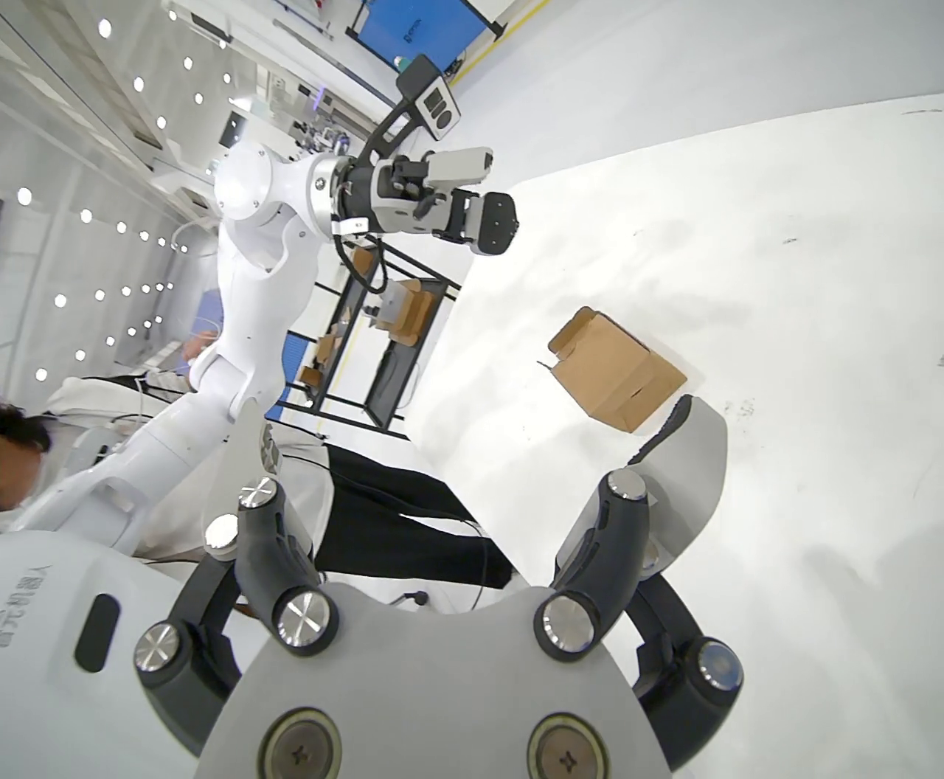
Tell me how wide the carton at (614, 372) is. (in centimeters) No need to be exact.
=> Around 9cm
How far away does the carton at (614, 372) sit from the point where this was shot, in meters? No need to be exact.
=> Around 0.34m
